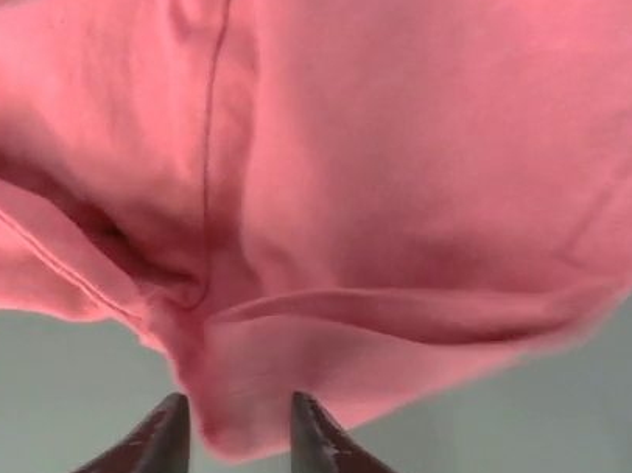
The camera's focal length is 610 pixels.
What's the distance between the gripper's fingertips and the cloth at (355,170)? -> I estimate 68 millimeters.
